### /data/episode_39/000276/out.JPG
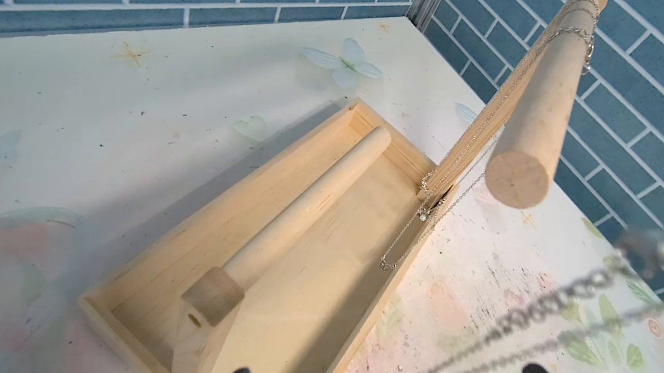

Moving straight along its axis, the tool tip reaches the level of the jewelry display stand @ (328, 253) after 7.9 in.
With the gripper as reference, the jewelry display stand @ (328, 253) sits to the left.
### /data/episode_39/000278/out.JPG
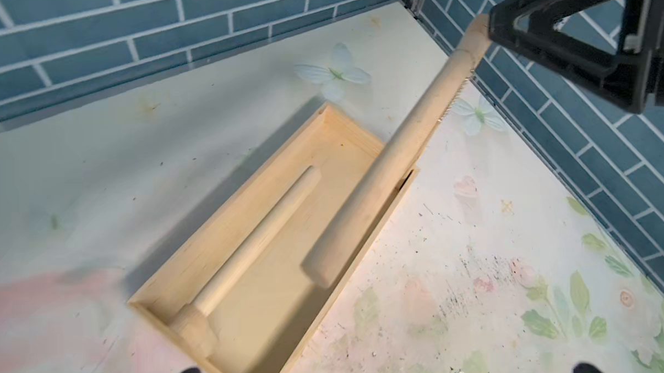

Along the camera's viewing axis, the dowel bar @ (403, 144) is 8.5 in out.
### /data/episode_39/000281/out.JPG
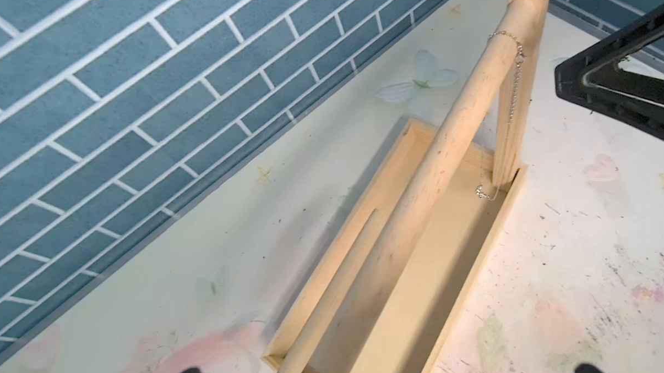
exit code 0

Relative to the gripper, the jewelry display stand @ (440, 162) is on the right.
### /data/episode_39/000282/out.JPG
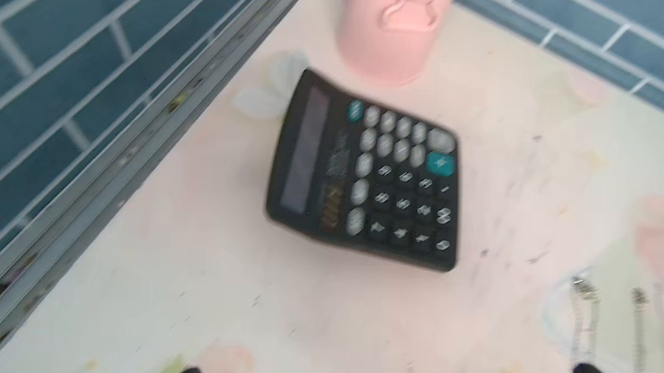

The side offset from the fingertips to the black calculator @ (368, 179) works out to 0.6 in to the left.
